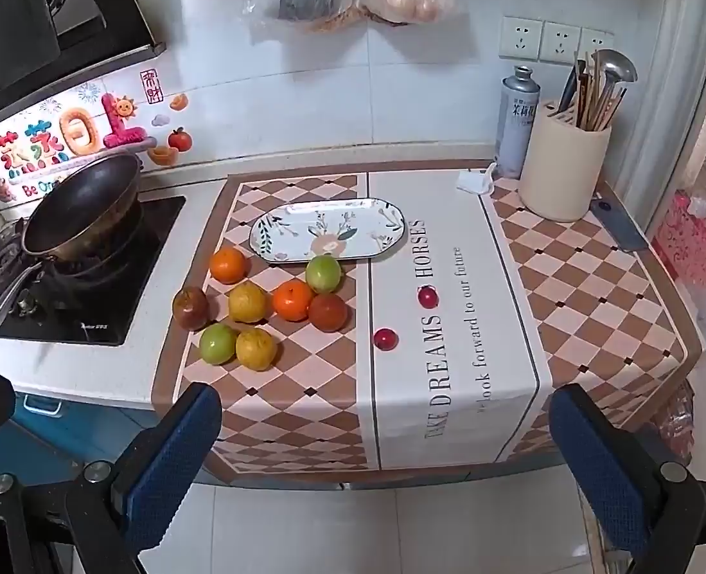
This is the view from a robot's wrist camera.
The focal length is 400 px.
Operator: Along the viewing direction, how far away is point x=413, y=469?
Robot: Around 711 millimeters.
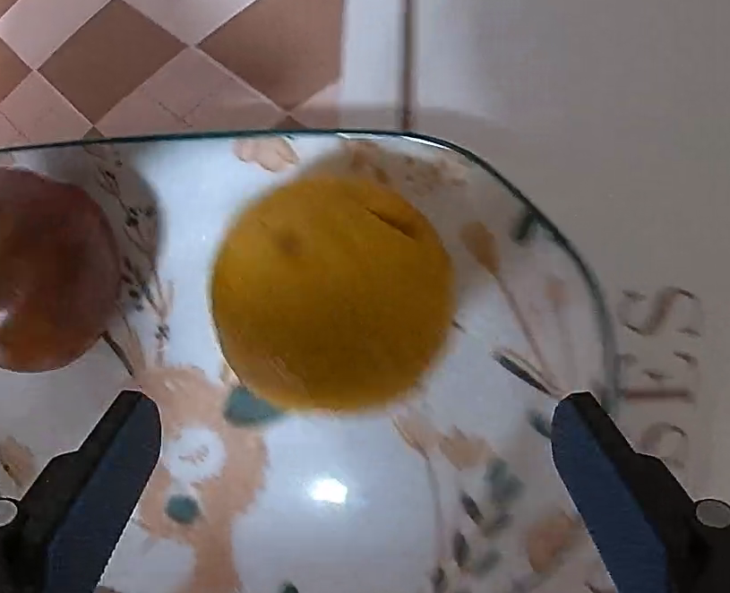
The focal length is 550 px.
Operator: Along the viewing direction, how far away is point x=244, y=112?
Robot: Around 187 millimeters.
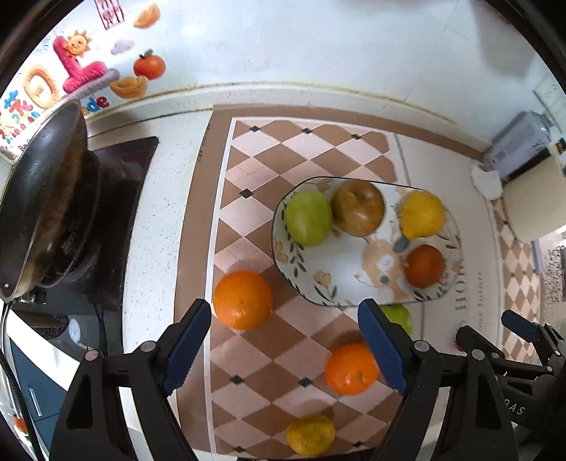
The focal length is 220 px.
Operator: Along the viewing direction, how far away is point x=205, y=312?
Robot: Around 102 millimeters.
